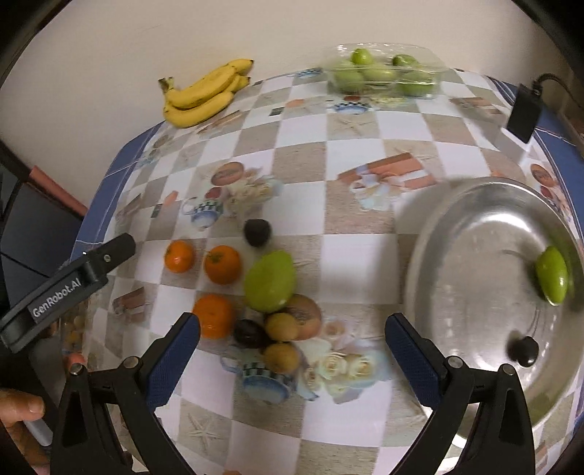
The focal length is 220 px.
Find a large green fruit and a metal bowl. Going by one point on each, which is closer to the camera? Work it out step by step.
Large green fruit: at (270, 281), depth ≈ 16.4 cm
Metal bowl: at (473, 294), depth ≈ 13.7 cm
Comparison: 13.7 < 16.4
Answer: metal bowl
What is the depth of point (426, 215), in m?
0.175
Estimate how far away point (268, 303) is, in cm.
16.3
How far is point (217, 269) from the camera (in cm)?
18.8
